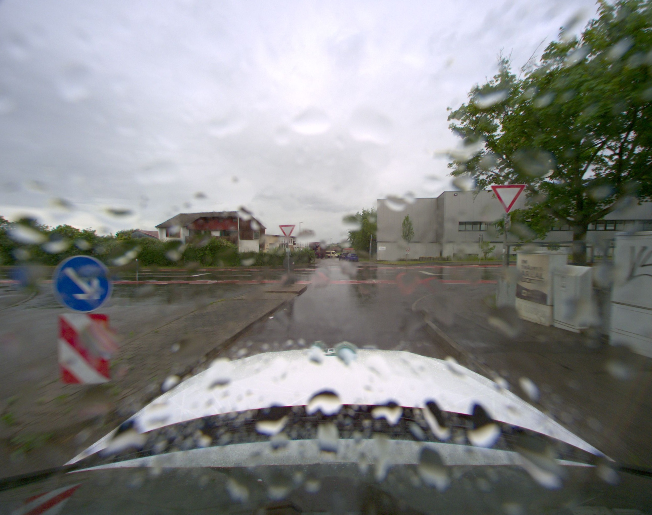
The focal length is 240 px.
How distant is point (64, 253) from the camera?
3124 centimetres

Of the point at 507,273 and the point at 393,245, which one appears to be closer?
the point at 507,273

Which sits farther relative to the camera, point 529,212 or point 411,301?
point 529,212

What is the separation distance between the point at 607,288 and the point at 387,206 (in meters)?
40.7

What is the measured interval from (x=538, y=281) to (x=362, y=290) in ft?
23.0

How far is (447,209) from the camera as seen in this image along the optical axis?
3625 cm

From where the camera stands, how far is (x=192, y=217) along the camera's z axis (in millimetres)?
41038

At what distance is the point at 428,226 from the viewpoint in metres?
41.6

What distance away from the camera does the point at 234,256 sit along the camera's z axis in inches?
1196

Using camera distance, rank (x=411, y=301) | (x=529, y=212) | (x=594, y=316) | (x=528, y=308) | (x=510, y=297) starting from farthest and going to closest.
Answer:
(x=529, y=212)
(x=411, y=301)
(x=510, y=297)
(x=528, y=308)
(x=594, y=316)

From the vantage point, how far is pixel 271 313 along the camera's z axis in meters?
6.46

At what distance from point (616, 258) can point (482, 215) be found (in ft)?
122

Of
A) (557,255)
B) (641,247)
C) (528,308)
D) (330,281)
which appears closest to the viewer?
(641,247)

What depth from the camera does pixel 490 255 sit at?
3552 centimetres

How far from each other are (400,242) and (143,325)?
42.7 m

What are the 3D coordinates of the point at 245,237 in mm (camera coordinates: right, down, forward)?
(-13957, -2973, 40097)

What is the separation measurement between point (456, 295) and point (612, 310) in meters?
5.45

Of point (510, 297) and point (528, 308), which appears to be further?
point (510, 297)

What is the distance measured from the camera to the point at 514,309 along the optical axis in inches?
211

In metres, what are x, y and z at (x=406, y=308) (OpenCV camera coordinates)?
(2.19, 1.49, 7.06)

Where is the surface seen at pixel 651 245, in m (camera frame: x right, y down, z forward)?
(4.06, -0.14, 3.09)

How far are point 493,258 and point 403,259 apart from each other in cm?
1150

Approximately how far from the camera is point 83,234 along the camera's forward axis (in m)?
31.0
